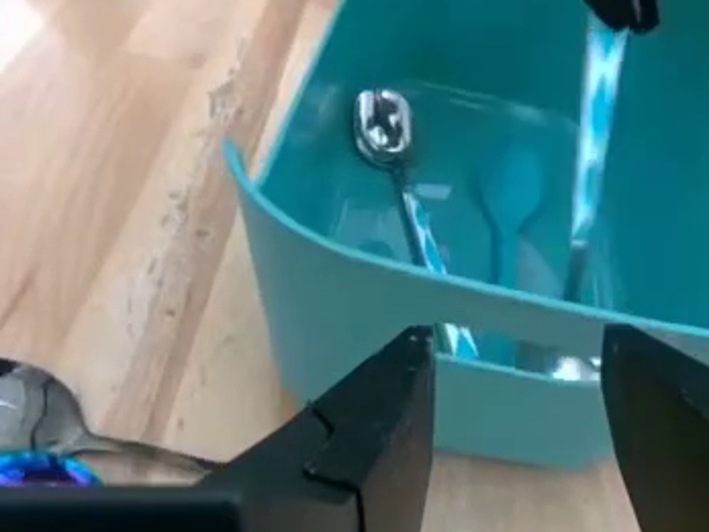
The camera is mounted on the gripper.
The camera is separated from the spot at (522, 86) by 41 cm.
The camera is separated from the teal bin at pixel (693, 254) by 26 cm.
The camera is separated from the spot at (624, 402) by 9 cm.
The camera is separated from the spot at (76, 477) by 23 cm.
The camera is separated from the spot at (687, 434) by 7 cm.
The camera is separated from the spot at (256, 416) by 26 cm.
